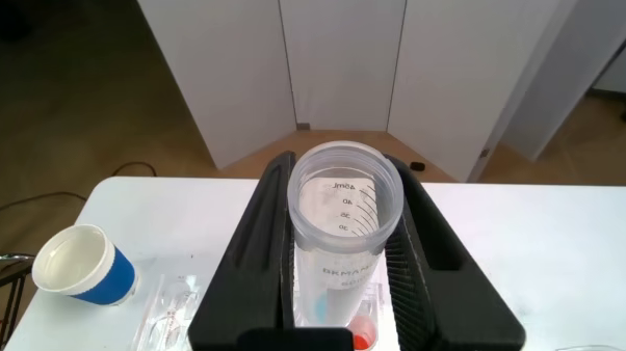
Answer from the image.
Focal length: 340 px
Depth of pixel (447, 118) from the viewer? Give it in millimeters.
1181 mm
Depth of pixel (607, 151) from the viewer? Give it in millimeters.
1350 mm
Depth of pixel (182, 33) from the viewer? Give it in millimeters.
985 mm
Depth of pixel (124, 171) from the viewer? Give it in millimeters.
1531 mm
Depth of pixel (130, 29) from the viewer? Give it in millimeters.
2269 mm
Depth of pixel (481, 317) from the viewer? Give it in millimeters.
68 mm
